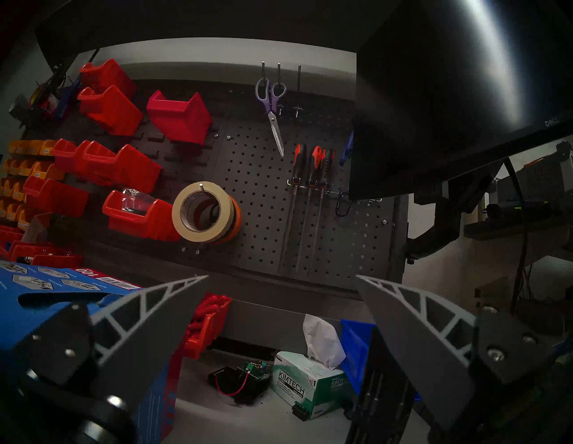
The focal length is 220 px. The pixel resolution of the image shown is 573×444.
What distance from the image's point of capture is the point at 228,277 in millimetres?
498

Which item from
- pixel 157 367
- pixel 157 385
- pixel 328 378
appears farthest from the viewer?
pixel 328 378

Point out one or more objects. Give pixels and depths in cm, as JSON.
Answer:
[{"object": "pegboard", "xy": [263, 185], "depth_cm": 53.2}, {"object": "tissue box", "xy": [313, 378], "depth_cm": 33.5}]

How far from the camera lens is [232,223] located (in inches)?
16.82

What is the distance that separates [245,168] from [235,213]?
156 mm

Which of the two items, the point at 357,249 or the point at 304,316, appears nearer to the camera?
the point at 304,316

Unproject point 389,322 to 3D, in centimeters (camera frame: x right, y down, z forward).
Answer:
(4.3, 4.1, 8.2)

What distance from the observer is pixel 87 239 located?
0.51 m

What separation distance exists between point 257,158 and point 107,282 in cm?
41.5

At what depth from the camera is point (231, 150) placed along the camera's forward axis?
55.4 centimetres

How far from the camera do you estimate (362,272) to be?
48.5 centimetres

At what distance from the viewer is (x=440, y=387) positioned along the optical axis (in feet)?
0.17

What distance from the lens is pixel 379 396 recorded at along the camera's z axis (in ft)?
0.67

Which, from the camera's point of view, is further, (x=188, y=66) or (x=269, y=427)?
(x=188, y=66)

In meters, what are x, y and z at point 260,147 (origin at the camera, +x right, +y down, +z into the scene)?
(-0.058, -0.189, 0.555)

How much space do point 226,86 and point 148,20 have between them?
1.266ft

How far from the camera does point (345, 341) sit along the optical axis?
0.39 metres

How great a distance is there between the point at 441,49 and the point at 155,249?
0.66 metres
